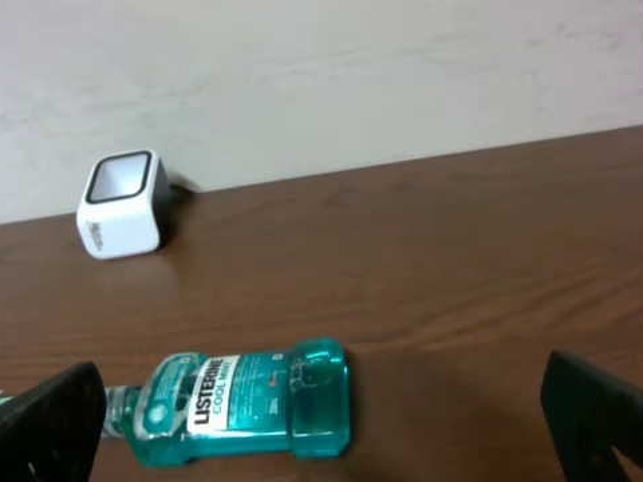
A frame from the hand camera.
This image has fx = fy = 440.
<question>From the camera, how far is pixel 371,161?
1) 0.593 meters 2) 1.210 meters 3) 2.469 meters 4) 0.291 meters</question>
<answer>1</answer>
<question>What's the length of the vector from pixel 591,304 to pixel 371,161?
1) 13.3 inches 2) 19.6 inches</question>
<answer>1</answer>
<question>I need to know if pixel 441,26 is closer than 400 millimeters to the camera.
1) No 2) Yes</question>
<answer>1</answer>
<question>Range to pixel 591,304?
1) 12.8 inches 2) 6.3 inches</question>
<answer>1</answer>
